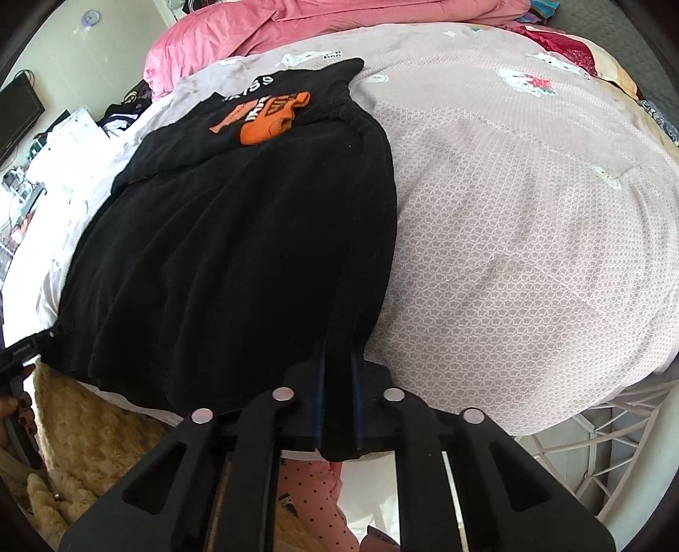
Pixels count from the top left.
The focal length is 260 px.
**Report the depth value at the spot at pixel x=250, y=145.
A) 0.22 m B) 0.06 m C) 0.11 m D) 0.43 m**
A

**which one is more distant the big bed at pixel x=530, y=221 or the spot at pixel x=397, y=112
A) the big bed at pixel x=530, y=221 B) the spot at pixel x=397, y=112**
B

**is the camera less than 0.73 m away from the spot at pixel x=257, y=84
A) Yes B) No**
A

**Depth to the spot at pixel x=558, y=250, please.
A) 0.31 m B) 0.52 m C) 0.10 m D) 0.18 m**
C

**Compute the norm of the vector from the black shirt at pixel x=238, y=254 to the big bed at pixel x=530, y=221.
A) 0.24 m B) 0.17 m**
B

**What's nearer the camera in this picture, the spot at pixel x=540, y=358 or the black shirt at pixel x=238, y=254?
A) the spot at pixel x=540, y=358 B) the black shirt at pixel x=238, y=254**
A

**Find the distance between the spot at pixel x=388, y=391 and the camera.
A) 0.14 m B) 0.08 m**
B

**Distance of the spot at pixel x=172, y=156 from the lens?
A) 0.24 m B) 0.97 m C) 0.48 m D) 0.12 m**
A

